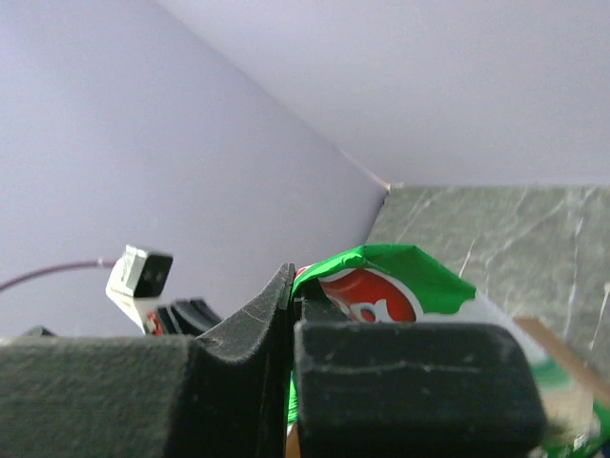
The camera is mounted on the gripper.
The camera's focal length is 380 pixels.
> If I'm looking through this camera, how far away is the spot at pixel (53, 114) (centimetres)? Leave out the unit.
58.7
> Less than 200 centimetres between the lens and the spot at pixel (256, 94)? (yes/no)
yes
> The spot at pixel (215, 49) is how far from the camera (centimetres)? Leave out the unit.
72.2
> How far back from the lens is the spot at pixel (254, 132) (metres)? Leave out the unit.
0.783
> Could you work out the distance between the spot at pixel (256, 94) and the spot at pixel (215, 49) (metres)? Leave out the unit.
0.115
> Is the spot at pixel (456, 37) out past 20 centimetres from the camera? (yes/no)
yes
